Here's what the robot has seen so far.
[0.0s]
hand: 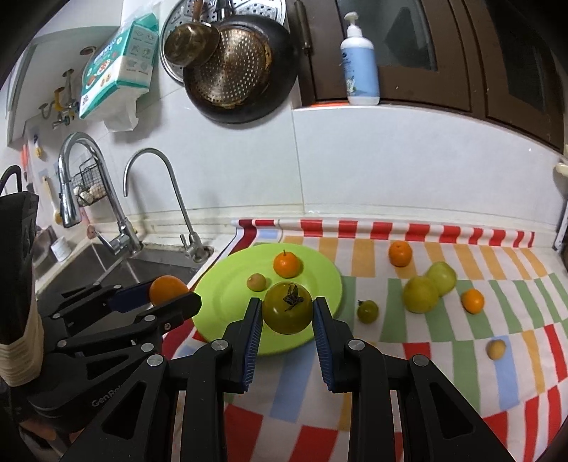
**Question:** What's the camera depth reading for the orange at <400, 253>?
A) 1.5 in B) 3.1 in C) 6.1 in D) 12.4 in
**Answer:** D

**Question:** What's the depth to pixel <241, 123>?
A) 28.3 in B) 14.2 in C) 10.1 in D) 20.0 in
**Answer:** B

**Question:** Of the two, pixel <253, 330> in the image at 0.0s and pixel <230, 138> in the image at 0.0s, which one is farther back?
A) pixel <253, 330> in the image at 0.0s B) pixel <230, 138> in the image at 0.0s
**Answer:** B

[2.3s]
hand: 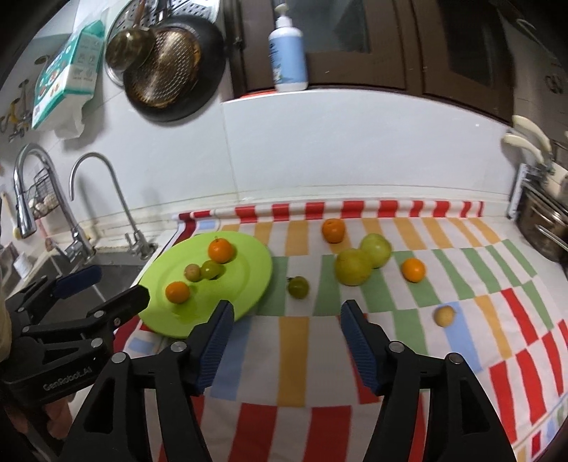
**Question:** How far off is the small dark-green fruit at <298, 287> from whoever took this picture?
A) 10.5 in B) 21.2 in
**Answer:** A

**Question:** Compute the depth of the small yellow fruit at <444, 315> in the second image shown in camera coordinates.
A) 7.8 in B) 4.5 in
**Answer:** A

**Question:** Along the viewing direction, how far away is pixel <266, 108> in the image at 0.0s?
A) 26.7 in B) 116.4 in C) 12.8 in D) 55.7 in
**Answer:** C

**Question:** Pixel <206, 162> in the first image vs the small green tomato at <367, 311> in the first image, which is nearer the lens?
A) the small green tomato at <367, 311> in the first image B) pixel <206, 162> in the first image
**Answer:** A

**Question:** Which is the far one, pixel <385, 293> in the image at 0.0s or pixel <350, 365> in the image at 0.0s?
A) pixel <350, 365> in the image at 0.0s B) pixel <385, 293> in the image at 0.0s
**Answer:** B

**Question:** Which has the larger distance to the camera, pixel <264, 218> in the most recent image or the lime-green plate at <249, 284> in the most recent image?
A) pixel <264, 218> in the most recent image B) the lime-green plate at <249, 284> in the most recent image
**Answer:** A

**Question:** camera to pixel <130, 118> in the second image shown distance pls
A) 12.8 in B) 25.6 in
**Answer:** A

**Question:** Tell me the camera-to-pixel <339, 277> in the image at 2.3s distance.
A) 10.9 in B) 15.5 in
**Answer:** A

